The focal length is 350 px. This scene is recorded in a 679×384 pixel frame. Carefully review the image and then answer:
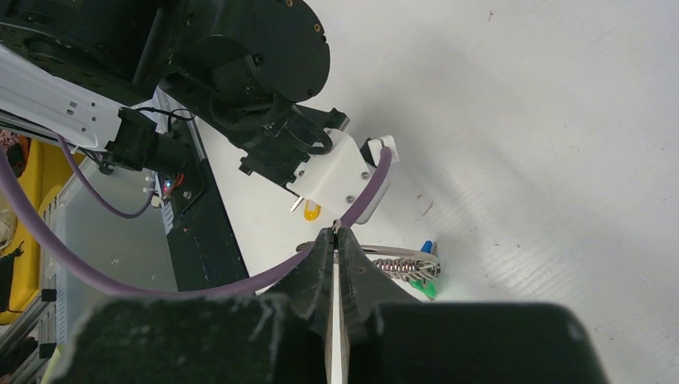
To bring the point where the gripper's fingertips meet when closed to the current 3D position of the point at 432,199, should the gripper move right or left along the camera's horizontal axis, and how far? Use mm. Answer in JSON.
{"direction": "right", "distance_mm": 92}

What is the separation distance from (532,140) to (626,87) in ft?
0.254

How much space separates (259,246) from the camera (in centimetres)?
44.9

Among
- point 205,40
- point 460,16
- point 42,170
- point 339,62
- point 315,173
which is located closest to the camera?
point 205,40

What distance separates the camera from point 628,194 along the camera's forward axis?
256mm

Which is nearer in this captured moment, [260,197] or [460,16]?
[460,16]

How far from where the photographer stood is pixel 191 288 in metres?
0.499

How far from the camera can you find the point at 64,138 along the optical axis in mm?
458

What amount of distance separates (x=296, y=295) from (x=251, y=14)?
0.146m

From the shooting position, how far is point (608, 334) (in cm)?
24.1

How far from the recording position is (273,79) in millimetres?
185

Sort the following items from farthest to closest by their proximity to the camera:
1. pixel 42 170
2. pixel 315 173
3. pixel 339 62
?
pixel 42 170
pixel 339 62
pixel 315 173

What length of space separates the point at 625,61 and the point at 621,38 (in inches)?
0.88

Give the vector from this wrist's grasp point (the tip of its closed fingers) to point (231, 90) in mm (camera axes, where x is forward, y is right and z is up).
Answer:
(59, -64, 81)

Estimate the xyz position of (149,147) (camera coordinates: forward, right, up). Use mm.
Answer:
(545, -303, 75)

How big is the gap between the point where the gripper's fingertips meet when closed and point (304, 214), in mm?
271

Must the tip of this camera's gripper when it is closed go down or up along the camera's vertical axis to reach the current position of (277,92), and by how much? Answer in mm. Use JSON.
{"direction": "up", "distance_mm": 74}

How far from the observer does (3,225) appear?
2167 millimetres

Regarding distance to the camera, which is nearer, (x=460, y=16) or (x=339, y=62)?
(x=460, y=16)

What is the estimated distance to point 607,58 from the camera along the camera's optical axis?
0.288 m

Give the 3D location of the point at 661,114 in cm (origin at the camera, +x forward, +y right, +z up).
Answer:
(25.8, 24.3, 6.1)

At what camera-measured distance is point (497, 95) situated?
0.331 metres

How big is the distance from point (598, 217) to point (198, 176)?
1.718 feet

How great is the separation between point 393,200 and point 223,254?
0.262 metres

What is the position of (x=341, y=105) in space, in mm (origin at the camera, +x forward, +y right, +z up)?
(438, 2, 114)

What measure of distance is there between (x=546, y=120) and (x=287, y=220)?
29.8 centimetres
